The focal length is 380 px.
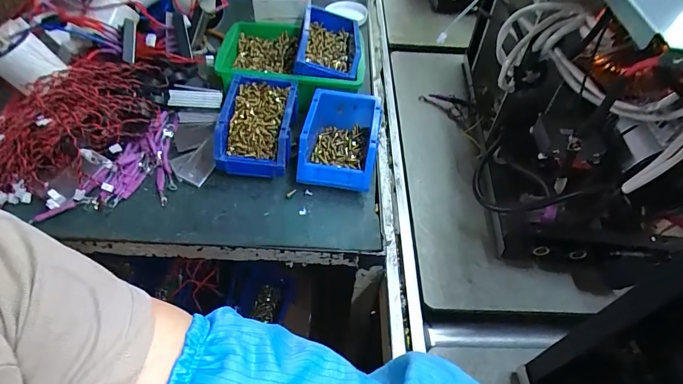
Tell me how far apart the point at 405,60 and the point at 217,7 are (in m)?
0.420

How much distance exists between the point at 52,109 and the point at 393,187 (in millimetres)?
491

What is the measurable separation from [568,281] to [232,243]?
44.6cm

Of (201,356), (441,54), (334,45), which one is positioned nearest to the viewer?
(201,356)

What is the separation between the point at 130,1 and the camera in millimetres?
676

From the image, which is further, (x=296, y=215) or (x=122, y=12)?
(x=122, y=12)

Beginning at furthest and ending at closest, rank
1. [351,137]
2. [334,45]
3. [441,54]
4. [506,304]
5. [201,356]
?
[441,54], [334,45], [351,137], [506,304], [201,356]

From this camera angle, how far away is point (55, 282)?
0.195 m

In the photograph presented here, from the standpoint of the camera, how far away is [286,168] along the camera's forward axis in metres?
0.563

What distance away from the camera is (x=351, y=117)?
2.037ft

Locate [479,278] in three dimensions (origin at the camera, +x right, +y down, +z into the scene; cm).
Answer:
(18.7, 11.8, 51.5)

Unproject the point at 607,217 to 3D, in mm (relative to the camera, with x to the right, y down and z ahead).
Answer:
(327, 31, 466)

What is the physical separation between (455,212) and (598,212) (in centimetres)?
19.4

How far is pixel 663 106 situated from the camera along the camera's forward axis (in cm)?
41.1

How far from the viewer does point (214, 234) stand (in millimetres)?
508

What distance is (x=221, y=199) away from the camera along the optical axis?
540 millimetres

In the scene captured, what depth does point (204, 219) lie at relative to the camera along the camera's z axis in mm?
514

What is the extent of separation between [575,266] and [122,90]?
720 mm

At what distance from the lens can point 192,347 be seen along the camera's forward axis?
218 millimetres

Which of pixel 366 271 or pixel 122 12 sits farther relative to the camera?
pixel 122 12

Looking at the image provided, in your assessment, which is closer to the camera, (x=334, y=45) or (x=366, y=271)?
(x=366, y=271)

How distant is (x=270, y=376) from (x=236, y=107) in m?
0.436
